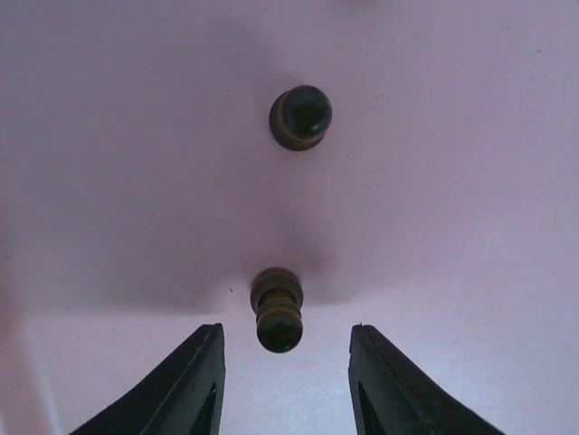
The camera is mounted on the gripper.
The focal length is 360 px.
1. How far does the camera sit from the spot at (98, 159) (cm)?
9.7cm.
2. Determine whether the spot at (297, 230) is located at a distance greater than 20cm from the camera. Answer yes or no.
No.
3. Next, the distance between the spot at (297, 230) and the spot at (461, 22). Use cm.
7.3cm.
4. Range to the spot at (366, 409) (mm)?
81mm.
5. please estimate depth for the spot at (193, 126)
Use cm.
9.7cm.
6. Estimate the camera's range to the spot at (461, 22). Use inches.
3.8in.
